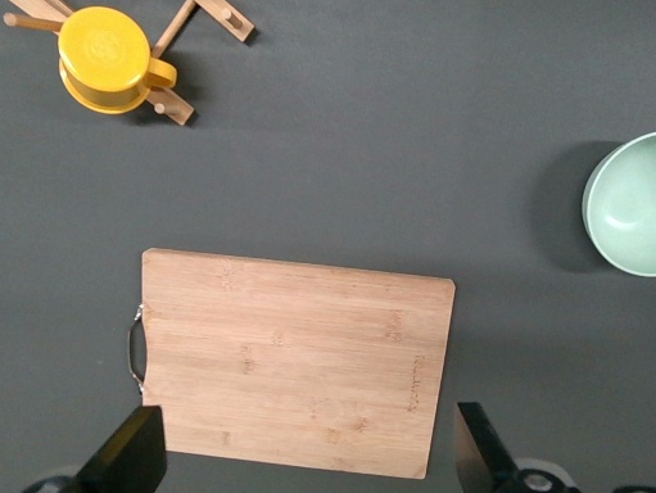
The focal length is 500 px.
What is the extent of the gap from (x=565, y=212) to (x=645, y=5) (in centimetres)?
20.5

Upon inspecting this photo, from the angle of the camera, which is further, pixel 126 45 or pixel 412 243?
pixel 412 243

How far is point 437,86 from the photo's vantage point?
1.596 ft

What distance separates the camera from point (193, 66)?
49.9cm

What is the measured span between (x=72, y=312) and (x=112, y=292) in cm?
5.5

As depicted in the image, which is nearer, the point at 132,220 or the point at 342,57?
the point at 342,57

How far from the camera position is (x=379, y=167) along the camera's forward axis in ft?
1.665

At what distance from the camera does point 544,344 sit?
0.535 m

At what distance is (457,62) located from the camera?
18.90 inches

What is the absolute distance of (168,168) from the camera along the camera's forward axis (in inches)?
20.59

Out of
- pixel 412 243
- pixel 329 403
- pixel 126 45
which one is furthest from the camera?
pixel 329 403

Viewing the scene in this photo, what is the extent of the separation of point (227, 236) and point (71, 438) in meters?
0.321

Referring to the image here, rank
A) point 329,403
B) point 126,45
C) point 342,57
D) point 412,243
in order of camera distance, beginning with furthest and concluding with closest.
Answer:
point 329,403, point 412,243, point 342,57, point 126,45

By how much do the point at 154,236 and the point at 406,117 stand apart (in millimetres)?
293

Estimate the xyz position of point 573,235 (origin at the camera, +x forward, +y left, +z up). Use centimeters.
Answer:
(50.8, -25.5, 1.1)

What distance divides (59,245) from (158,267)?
0.381 feet

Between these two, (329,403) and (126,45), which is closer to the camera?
(126,45)

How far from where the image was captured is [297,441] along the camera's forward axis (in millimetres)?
570

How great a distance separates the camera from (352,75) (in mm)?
490

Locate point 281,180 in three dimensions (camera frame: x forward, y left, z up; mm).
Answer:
(517, 48, 68)

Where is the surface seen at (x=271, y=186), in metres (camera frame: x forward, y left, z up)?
(0.519, 0.058, 0.062)

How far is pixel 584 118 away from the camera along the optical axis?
482 millimetres

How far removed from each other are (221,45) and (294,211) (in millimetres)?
179
